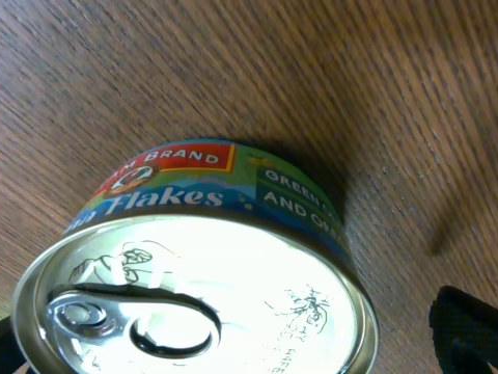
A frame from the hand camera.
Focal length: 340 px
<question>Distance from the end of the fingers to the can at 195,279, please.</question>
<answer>3.3 cm</answer>
